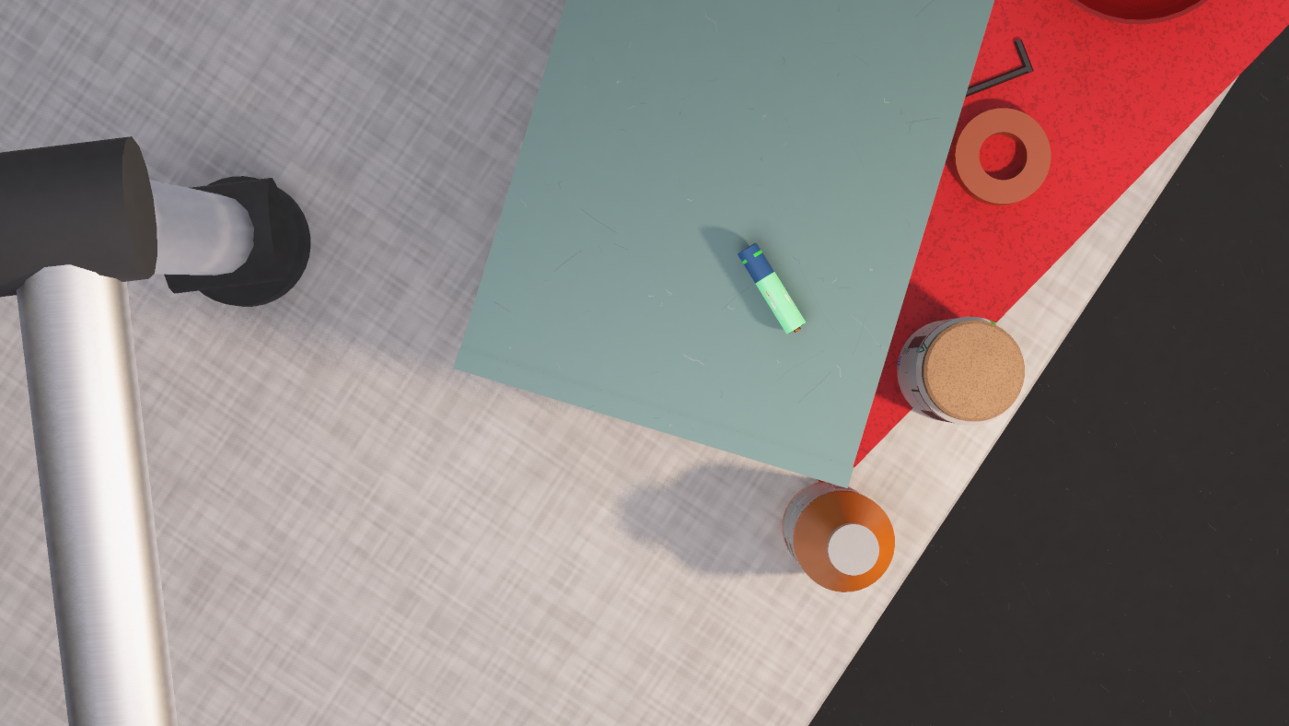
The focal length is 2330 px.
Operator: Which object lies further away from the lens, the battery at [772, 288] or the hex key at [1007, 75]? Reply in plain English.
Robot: I'd go with the hex key.
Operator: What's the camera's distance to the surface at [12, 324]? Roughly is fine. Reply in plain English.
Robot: I'd estimate 1.6 m.
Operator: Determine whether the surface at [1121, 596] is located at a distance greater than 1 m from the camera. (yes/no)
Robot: yes
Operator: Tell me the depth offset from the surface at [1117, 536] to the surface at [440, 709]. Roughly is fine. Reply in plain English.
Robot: Depth difference is -0.9 m.
